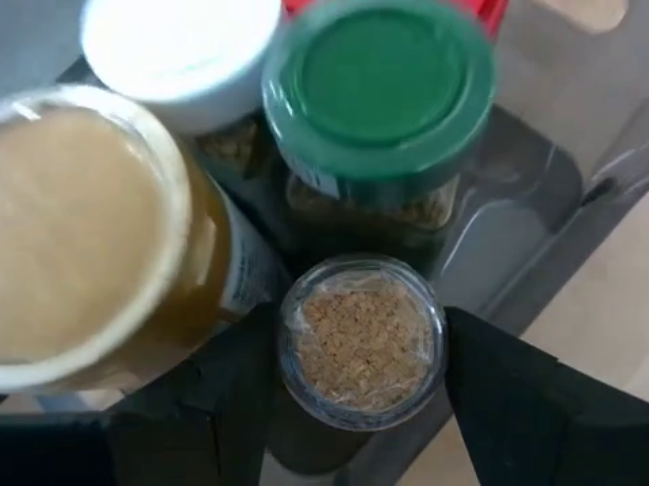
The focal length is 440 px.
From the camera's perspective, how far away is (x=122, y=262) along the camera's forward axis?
0.250 feet

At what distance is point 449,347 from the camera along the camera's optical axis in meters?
0.10

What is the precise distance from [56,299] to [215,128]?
4.6 centimetres

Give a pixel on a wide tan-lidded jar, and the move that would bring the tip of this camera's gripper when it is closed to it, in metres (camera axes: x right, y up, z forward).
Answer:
(37, 236), offset (-0.062, 0.021, -0.029)

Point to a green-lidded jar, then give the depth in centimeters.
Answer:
(376, 93), 8.3 centimeters

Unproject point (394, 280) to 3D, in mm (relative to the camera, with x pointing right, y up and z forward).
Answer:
(15, -8, 95)

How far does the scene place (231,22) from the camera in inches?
3.54

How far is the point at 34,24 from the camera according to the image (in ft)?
0.84

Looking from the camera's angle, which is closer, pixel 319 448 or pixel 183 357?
pixel 183 357

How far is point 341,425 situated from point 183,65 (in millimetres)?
81

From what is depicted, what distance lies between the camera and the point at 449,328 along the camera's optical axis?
0.315 feet

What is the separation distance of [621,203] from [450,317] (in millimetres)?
133

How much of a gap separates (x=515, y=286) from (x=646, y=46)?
132mm

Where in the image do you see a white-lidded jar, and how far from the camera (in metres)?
[181,49], 0.089 metres

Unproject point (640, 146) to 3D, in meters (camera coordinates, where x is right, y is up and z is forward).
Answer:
(0.136, 0.042, 0.190)

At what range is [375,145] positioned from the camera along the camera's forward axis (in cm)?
8.1

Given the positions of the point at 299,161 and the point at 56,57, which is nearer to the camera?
the point at 299,161

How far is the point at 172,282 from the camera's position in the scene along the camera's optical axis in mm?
76

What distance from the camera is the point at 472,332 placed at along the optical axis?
0.291 feet
